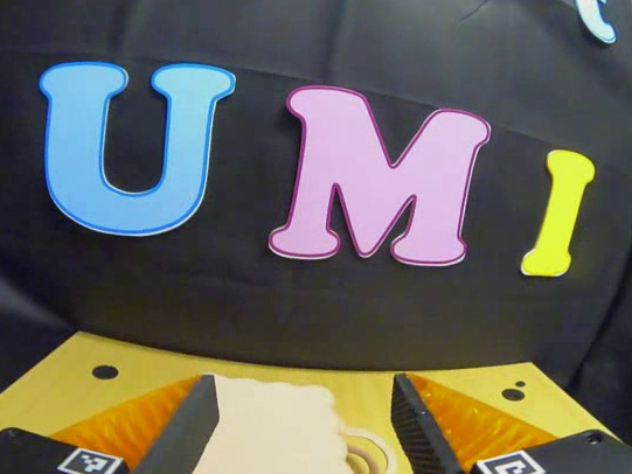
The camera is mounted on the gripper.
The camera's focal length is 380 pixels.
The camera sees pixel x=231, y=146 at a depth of 56.4 centimetres.
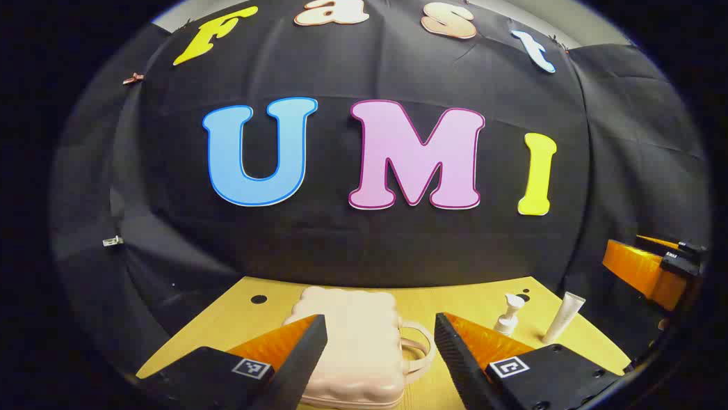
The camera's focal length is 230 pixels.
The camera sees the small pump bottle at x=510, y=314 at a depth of 28.9 centimetres.
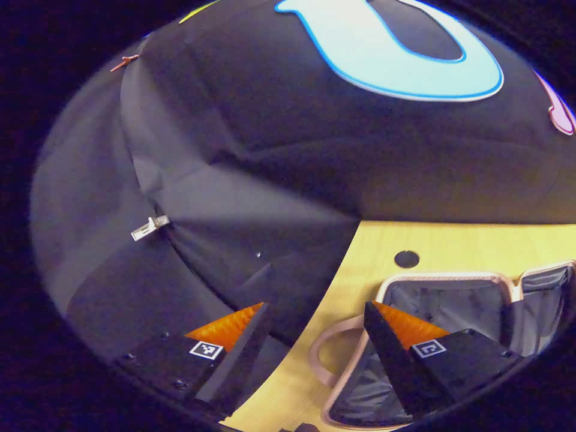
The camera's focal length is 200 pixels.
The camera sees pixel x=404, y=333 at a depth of 7.5 centimetres.
